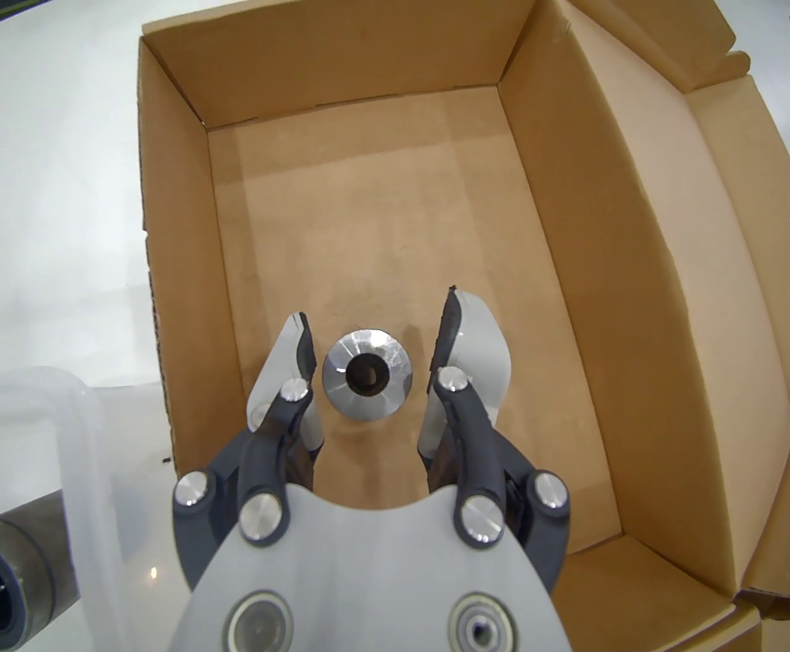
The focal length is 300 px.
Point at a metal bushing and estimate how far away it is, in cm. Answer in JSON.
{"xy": [366, 374], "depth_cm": 12.3}
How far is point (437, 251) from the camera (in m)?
0.18
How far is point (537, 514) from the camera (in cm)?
6.1
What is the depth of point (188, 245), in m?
0.14
